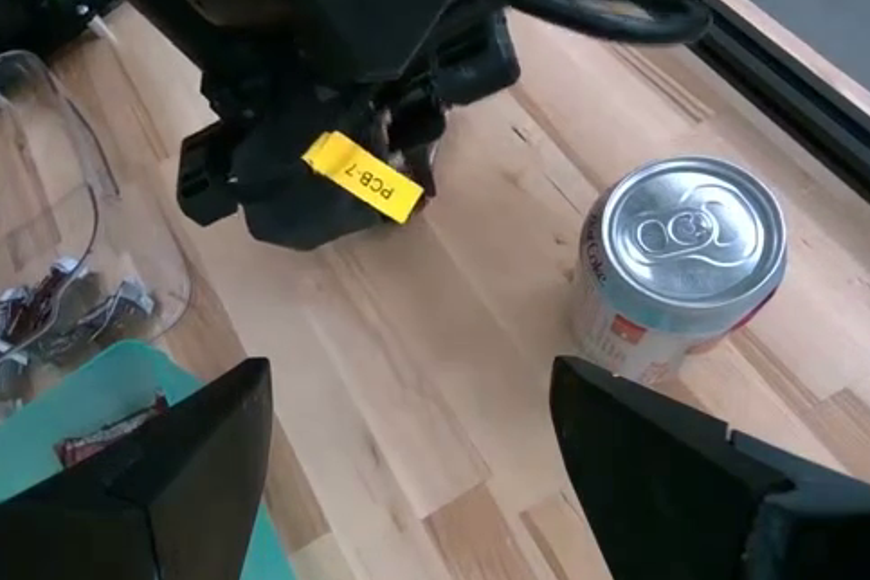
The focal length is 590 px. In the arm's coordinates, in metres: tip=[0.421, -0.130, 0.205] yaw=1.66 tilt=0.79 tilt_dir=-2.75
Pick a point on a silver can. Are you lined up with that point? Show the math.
Silver can: at (678, 263)
Spot straight below the gripper: (506, 466)
Error right in the picture ≈ 0.068 m
Error up in the picture ≈ 0.051 m
Picture right, in the arm's axes = (cos(yaw), sin(yaw)) = (cos(1.66), sin(1.66)) = (-0.089, 0.996)
Picture up, in the arm's axes = (-sin(yaw), cos(yaw)) = (-0.996, -0.089)
Move = error right * picture right + error up * picture up = 0.068 * (-0.089, 0.996) + 0.051 * (-0.996, -0.089) = (-0.057, 0.063) m
Target = tip + move = (0.421, -0.130) + (-0.057, 0.063) = (0.364, -0.067) m
Distance to move = sqrt((-0.057)^2 + 0.063^2) = 0.085 m
Lined up (within 0.02 m)? 0.085 >= 0.02, so no
